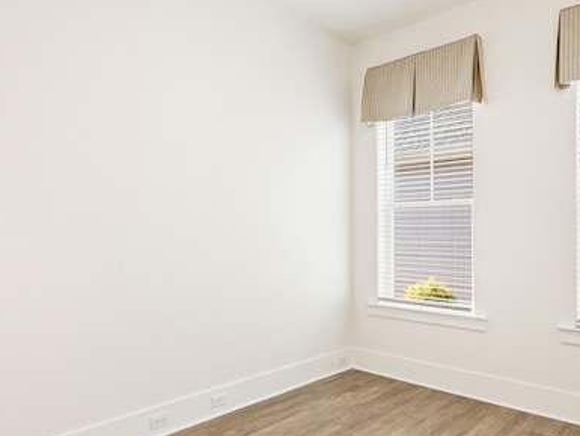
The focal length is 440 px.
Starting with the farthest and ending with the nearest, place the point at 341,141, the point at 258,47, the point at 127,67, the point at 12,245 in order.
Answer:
the point at 341,141 > the point at 258,47 > the point at 127,67 > the point at 12,245

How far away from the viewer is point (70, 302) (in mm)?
2523

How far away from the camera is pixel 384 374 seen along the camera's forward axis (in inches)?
152

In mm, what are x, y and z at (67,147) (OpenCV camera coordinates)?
(-1194, -375, 2557)

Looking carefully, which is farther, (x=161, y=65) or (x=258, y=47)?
(x=258, y=47)

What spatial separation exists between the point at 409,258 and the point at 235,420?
197cm

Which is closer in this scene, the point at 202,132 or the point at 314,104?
the point at 202,132

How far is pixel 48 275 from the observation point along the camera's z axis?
96.9 inches

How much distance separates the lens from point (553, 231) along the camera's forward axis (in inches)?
115

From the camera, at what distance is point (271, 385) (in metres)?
3.45

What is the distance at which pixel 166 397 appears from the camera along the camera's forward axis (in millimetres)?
2864

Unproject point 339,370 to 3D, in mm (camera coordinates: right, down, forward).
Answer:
(472, 1420, 4009)

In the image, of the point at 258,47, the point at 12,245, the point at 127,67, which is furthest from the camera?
the point at 258,47

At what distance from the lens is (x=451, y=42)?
3546mm

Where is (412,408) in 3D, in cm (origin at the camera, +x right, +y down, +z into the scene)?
(90, 140, 310)

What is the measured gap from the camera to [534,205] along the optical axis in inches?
119

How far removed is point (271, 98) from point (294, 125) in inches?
11.7

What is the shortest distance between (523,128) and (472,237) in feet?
2.90

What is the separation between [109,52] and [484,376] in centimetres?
336

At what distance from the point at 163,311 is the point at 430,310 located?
2129 mm

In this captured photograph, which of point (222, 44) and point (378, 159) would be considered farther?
point (378, 159)

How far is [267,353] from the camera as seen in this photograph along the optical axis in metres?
3.46

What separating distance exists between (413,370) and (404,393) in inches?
12.1
